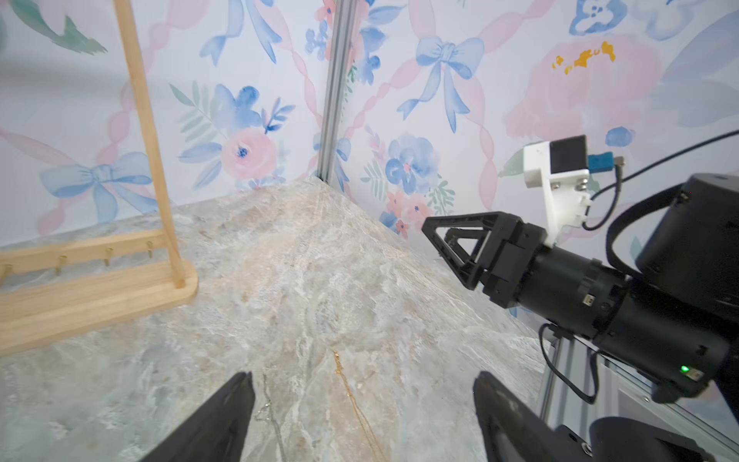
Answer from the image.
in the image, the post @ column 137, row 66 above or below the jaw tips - above
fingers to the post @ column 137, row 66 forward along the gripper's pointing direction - 22.7 cm
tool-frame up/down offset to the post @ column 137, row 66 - up 11.2 cm
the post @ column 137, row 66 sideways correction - left 21.7 cm
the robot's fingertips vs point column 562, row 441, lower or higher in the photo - higher
